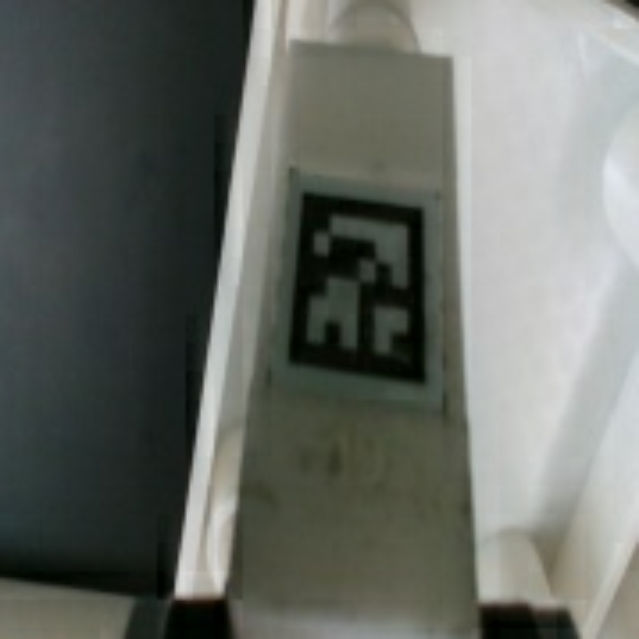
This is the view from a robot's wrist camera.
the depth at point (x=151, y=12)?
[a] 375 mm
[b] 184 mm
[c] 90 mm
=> [b]
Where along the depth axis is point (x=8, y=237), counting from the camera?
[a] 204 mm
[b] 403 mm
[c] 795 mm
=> [a]
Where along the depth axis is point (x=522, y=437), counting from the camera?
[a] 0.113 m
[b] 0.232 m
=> [b]
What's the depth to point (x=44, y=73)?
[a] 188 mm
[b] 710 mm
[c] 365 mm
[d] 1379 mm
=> [a]
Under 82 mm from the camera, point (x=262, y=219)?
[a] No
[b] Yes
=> [a]
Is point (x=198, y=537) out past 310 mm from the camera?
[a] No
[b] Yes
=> [a]
